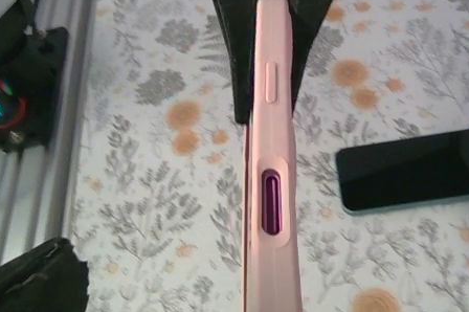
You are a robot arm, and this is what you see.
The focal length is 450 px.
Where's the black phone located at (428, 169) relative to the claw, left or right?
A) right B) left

A

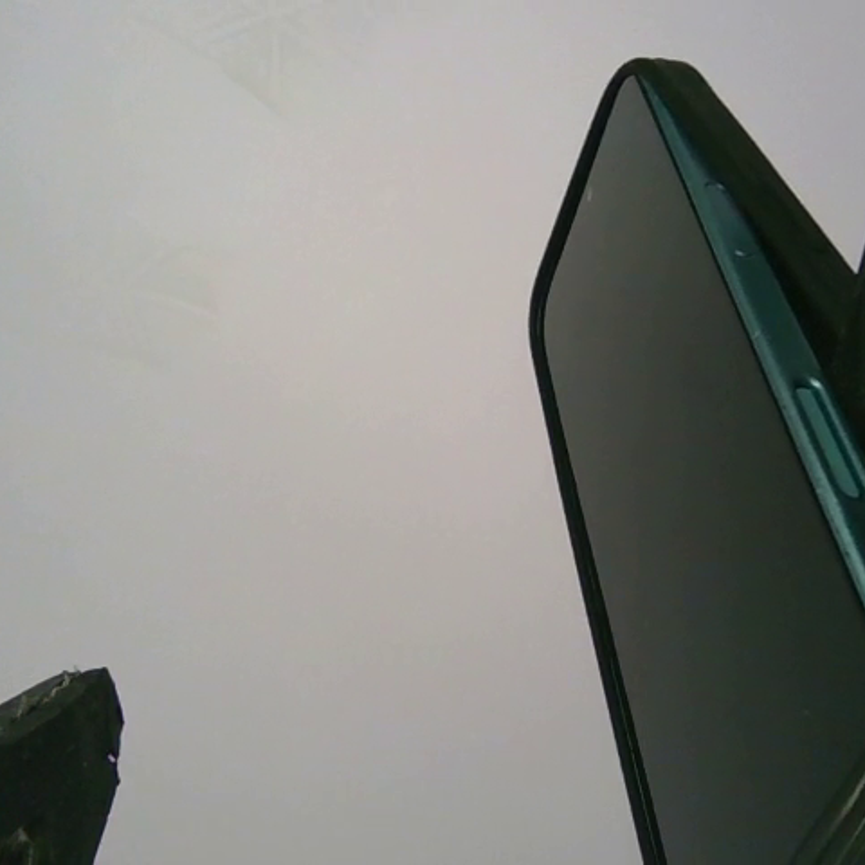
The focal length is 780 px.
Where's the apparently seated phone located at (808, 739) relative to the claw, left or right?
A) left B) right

B

